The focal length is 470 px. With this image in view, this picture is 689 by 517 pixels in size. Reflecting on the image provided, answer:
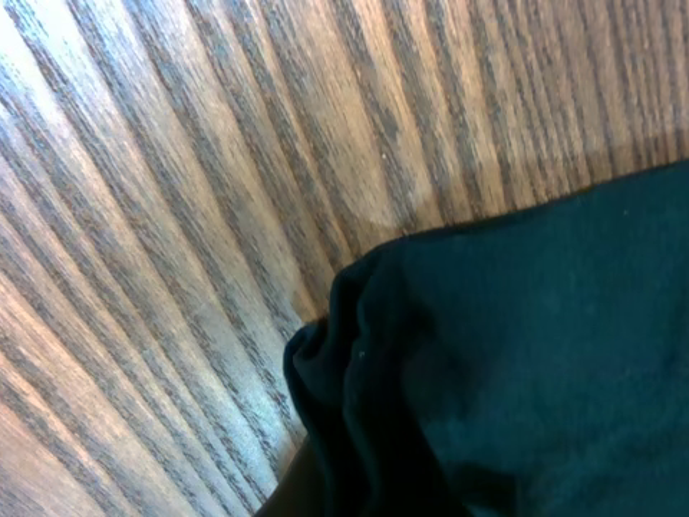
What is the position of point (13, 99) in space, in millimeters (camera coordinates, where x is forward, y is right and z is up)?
(67, -46, 22)

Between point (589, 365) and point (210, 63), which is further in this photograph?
point (589, 365)

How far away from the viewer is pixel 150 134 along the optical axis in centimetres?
7.0

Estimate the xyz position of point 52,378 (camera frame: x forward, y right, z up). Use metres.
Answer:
(0.090, -0.055, -0.023)

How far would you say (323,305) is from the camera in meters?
0.085

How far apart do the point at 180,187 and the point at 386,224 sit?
3.3 centimetres

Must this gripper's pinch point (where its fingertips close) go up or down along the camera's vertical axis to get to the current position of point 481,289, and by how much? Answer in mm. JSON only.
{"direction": "up", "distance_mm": 29}

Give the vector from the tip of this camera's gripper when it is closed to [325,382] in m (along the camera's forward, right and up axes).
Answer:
(-0.011, -0.008, 0.012)

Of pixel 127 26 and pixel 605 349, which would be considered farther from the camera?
pixel 605 349

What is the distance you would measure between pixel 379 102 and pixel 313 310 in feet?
0.125

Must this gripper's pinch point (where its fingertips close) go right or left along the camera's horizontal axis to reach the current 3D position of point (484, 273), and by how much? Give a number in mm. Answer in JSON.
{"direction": "right", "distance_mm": 20}

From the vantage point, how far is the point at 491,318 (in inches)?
3.30

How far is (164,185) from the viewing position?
0.073m

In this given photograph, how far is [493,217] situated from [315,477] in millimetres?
49

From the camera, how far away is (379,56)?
66mm

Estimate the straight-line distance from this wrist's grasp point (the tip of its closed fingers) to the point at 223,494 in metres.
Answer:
0.040

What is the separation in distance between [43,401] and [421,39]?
3.71 inches

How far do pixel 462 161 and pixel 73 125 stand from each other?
5.8 cm

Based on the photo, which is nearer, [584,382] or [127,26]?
[127,26]

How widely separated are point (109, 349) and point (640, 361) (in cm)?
10.2

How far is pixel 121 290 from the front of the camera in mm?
82

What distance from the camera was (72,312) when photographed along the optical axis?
0.083 m

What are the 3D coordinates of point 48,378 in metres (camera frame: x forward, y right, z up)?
(0.090, -0.055, -0.022)

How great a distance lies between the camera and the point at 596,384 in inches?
3.56

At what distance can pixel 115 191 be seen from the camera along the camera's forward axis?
73mm
